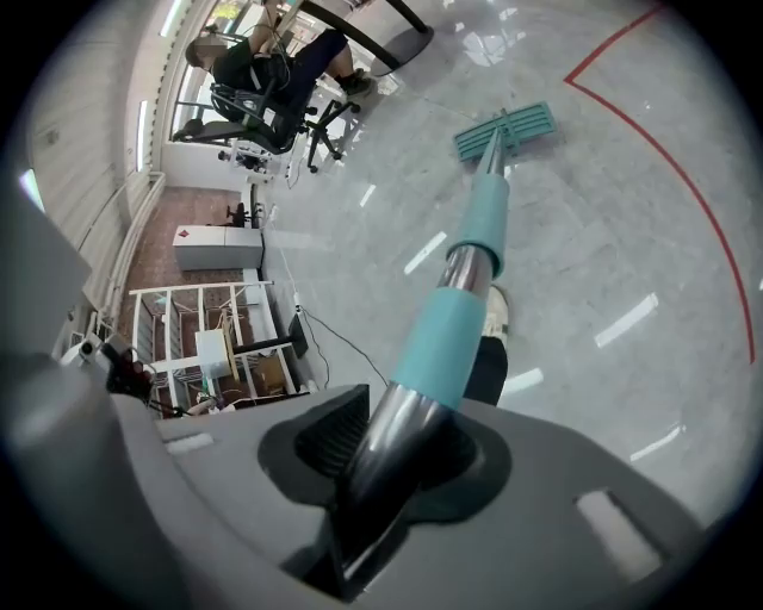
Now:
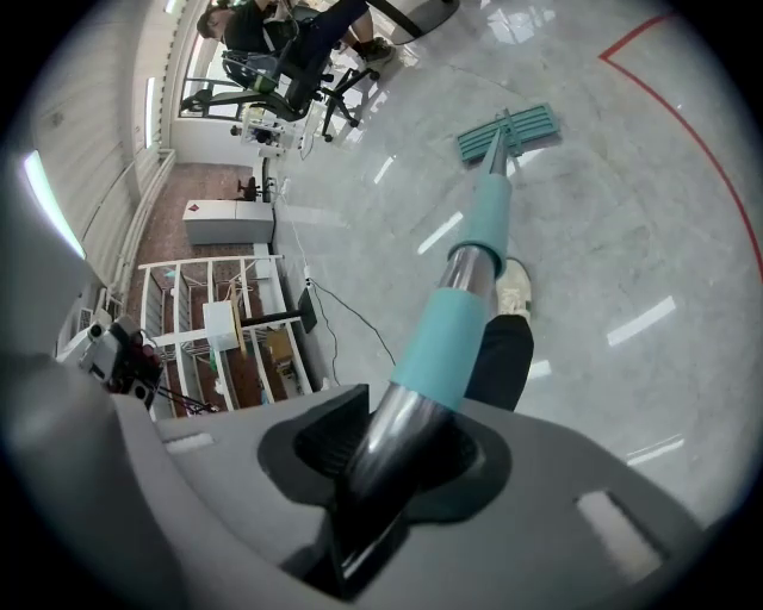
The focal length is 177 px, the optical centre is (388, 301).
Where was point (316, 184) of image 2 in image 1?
[303, 213]
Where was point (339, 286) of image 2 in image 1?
[328, 313]
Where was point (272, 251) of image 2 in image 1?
[261, 277]
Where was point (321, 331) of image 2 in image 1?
[312, 356]
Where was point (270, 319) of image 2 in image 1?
[261, 346]
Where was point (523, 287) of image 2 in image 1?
[500, 311]
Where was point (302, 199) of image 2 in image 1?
[290, 225]
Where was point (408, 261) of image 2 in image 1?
[391, 289]
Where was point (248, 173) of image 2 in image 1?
[237, 198]
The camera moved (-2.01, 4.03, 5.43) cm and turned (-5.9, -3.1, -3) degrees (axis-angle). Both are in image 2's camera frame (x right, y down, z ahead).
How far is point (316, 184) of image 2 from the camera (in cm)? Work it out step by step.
In image 1: (303, 213)
Lens distortion: too large to triangulate
Estimated depth ≈ 131.5 cm
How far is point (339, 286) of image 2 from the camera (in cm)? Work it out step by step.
In image 1: (328, 313)
Lens distortion: small
With the camera's turn undone = (328, 313) rotated by (5.9, 3.1, 3) degrees = (338, 292)
Parallax in y = 292 − 286 = 6 px, too small to triangulate
Estimated depth ≈ 120.0 cm
